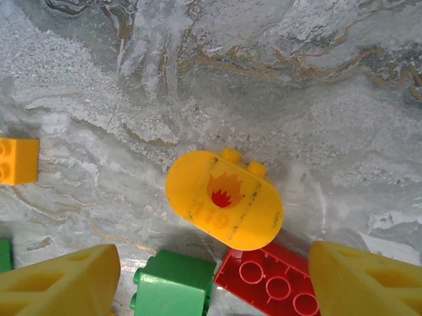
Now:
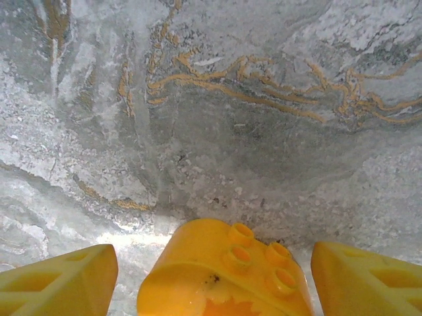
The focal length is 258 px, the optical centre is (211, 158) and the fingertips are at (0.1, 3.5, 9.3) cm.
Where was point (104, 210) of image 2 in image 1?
[142, 148]
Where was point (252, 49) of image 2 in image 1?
[241, 41]
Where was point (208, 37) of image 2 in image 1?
[214, 35]
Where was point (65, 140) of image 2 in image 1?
[121, 101]
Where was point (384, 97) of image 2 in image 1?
[318, 67]
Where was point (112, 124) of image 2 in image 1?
[153, 89]
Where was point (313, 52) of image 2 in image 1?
[276, 42]
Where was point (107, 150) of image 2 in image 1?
[148, 106]
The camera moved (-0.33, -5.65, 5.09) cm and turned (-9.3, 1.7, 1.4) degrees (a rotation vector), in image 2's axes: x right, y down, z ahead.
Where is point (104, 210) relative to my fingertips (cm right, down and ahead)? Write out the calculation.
In image 1: (142, 148)
Lens distortion: small
With the camera's turn undone = (142, 148) rotated by (9.3, -1.7, -1.4) degrees = (132, 107)
Shift in y = 107 − 210 = -103 px
Pixels from centre = 107 − 158 = -51 px
Depth = (focal length × move down − pixels from centre × move ahead) / shift = (258 × (-5.65) − (-51) × 5.09) / (-103) = (-1457.7 − (-259.59)) / (-103) = -1198.11 / (-103) = 11.6 cm
Right of the camera = (x − centre x) × depth / focal length = (104 − 211) × 11.6 / 258 = -4.8 cm
Down from the camera = (y − centre y) × depth / focal length = (210 − 158) × 11.6 / 258 = 2.3 cm
From the fingertips = (right, down, depth) − fingertips = (-4.8, 2.3, 11.6) − (0.1, 3.5, 9.3) = (-4.9, -1.2, 2.3) cm
Would the fingertips close on that exact spot? no
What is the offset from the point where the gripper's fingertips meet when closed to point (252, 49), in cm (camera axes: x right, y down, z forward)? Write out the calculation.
In image 1: (241, 41)
Lens distortion: small
With the camera's turn undone = (241, 41) rotated by (9.3, -1.7, -1.4) degrees = (232, -14)
Shift in y = -14 − 49 = -63 px
Pixels from centre = -14 − 158 = -172 px
Depth = (focal length × move down − pixels from centre × move ahead) / shift = (258 × (-5.65) − (-172) × 5.09) / (-63) = (-1457.7 − (-875.48)) / (-63) = -582.22 / (-63) = 9.2 cm
Right of the camera = (x − centre x) × depth / focal length = (252 − 211) × 9.2 / 258 = 1.5 cm
Down from the camera = (y − centre y) × depth / focal length = (49 − 158) × 9.2 / 258 = -3.9 cm
From the fingertips = (right, down, depth) − fingertips = (1.5, -3.9, 9.2) − (0.1, 3.5, 9.3) = (1.4, -7.4, -0.1) cm
Would the fingertips close on that exact spot? no
